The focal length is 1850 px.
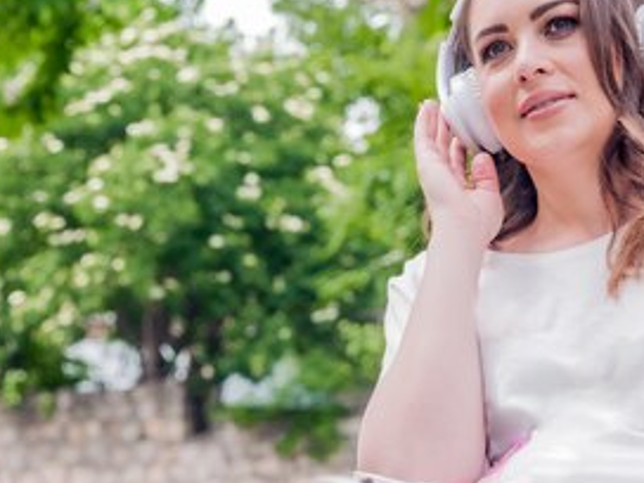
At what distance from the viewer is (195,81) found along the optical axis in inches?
803

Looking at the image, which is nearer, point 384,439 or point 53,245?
point 384,439

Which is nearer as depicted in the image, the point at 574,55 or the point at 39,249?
the point at 574,55

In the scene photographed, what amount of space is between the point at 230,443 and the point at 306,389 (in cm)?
113

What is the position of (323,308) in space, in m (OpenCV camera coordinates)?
(0.01, 0.72, 19.81)

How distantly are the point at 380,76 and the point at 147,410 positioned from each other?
29.8 feet

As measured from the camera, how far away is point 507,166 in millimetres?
3292

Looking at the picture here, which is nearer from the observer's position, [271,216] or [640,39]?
[640,39]

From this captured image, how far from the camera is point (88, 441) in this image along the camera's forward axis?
827 inches

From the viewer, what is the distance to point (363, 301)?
19738 mm

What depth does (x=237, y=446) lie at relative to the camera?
20029 millimetres

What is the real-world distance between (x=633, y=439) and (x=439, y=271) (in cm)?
45

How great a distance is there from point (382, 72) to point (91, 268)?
7957 mm

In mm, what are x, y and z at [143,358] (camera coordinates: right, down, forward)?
(-2005, 1316, 20775)

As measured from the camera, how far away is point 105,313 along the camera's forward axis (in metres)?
20.5

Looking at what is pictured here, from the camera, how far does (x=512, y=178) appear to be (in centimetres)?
328

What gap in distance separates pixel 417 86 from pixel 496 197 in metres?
8.28

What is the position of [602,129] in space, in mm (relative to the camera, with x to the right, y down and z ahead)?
(469, -188, 3078)

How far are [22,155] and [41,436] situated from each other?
3382 millimetres

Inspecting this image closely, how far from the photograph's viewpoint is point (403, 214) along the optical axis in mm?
12408

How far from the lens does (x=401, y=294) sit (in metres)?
3.21
